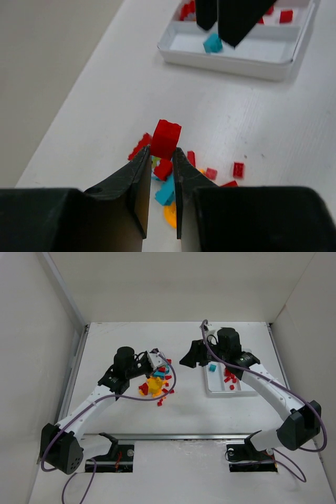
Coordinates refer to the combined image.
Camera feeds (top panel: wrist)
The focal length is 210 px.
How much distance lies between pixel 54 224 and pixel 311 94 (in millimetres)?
403

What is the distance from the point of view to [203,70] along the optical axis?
0.430m

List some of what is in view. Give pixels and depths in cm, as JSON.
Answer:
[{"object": "red lego", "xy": [167, 139], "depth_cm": 12.8}]

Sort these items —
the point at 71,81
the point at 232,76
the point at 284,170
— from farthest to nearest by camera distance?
the point at 71,81 → the point at 232,76 → the point at 284,170

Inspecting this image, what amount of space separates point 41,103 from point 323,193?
59.6 cm

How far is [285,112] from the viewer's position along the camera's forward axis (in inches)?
13.44

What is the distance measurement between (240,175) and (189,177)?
0.878 feet

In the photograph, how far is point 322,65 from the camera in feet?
1.137

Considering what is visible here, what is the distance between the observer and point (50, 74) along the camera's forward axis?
19.70 inches

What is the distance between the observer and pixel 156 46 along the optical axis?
19.89 inches

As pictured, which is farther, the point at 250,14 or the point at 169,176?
the point at 169,176

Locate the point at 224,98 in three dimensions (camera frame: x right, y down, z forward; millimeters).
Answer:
(106, -57, 391)

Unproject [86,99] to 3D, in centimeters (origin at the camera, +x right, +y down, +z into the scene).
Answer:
(-21.5, -7.5, 52.9)

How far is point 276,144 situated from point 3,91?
1.777ft

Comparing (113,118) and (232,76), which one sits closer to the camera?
(232,76)

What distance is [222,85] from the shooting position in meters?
0.404

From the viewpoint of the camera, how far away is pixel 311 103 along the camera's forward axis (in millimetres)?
332

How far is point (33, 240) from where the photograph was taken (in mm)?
29
